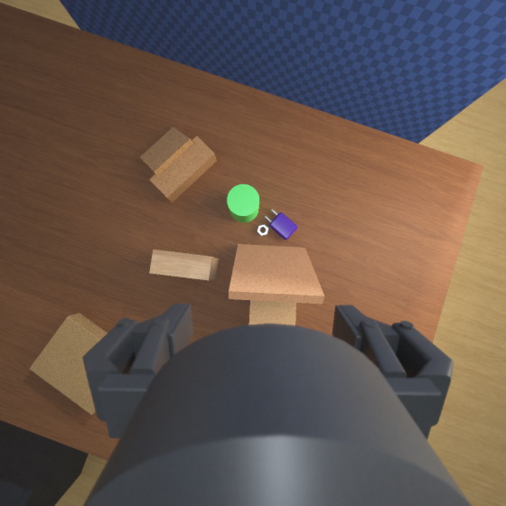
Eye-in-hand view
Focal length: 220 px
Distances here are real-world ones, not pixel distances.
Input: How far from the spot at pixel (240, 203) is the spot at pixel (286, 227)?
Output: ~10.3 centimeters.
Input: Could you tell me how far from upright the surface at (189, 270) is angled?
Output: ~90 deg.
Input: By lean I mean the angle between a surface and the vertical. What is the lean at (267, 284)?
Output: ~32 deg.
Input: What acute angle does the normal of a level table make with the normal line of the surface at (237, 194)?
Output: ~0 deg.
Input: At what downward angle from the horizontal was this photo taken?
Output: ~86 deg.
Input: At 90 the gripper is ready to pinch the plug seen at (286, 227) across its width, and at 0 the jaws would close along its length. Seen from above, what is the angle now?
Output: ~42 deg.
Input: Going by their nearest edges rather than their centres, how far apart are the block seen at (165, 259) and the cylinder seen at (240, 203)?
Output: ~8.5 centimeters.
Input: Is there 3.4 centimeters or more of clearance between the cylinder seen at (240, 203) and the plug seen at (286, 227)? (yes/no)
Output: No.
